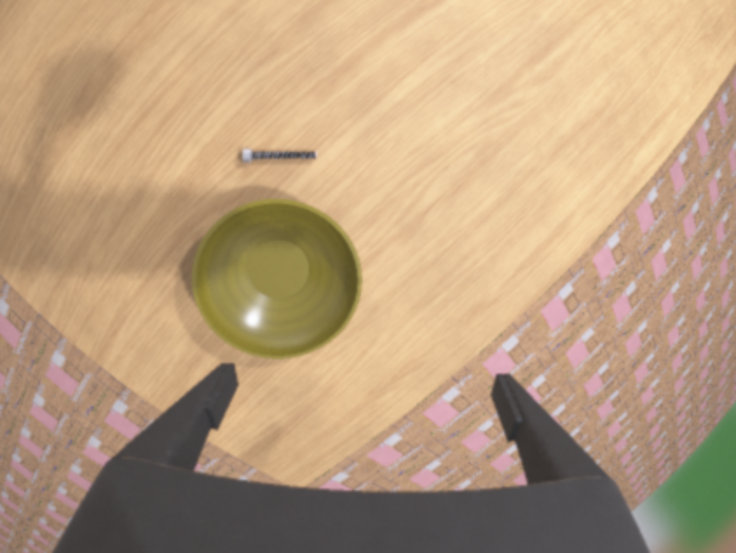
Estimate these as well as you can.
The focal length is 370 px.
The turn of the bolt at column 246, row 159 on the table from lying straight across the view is 4 degrees.
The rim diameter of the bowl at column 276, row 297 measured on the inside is 9.8 cm.
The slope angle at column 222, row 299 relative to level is 42 degrees.
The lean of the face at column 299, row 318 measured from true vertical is 54 degrees.
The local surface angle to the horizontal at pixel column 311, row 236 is 35 degrees.
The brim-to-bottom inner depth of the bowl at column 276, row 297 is 2.7 cm.
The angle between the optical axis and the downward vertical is 24 degrees.
